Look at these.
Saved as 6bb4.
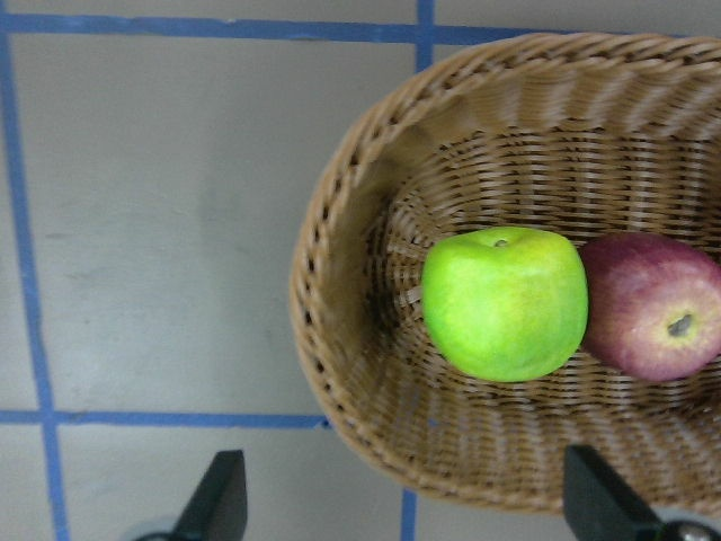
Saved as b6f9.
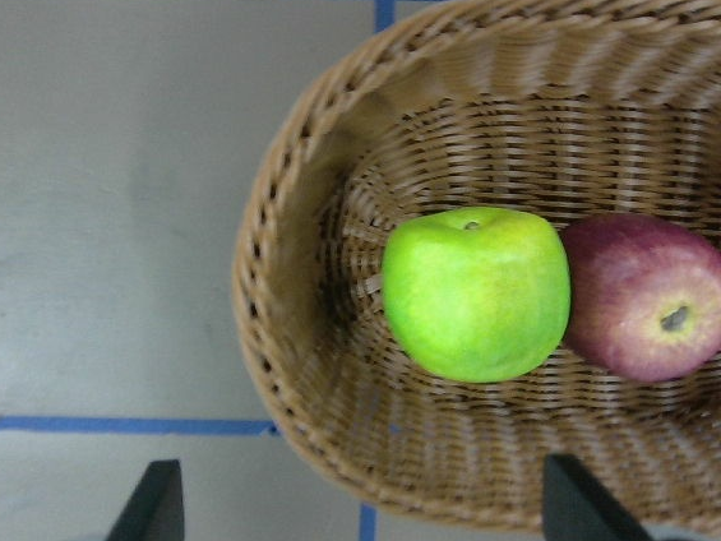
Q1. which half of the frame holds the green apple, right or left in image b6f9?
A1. right

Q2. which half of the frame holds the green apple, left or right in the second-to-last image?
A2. right

